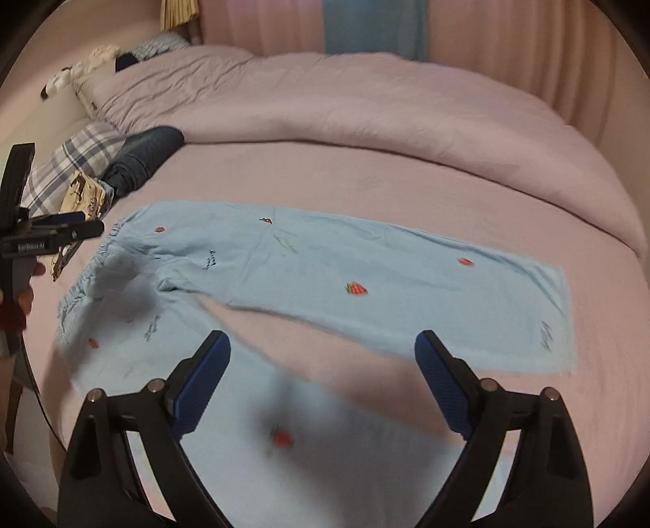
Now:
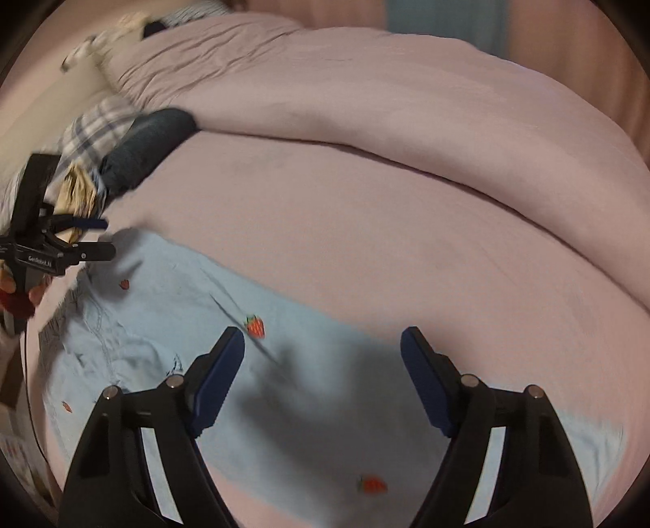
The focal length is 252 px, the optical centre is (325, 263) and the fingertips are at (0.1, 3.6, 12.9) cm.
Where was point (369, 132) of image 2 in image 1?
[329, 129]
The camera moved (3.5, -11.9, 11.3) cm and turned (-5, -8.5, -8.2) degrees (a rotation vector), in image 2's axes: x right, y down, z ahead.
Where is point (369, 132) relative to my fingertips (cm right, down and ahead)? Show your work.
In image 1: (329, 129)
Lens distortion: too large to triangulate
Estimated depth: about 26.6 cm
Right of the camera: about 5.1 cm
Down from the camera: about -15.5 cm
Offset = (right, down, depth) - fingertips = (5.1, -15.5, 26.6) - (0.1, 3.6, 12.9) = (5.0, -19.1, 13.7) cm
Is that point where the fingertips would close? no
